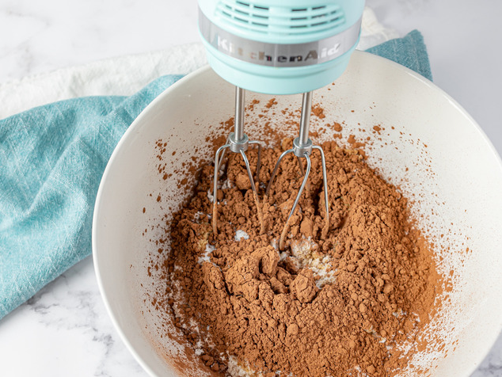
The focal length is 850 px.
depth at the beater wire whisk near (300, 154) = 55.8cm
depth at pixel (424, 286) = 58.4cm
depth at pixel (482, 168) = 56.8cm
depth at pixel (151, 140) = 57.4cm
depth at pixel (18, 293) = 59.1cm
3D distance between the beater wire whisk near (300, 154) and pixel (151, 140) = 10.1cm
